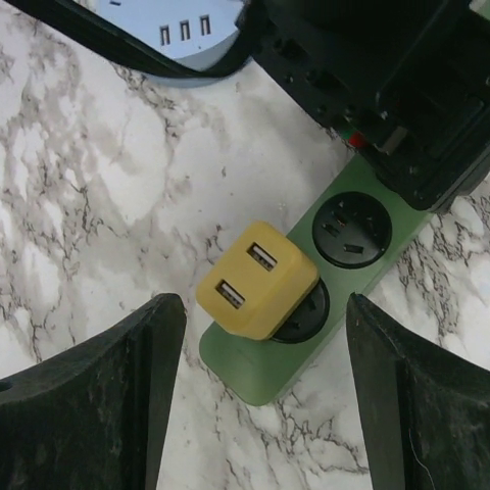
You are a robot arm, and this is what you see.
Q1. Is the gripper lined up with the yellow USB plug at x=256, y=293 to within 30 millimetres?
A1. Yes.

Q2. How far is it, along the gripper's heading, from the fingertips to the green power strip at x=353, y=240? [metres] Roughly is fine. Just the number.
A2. 0.05

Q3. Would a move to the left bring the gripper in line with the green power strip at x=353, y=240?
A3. No.

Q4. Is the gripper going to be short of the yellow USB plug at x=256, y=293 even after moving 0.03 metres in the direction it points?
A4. No.

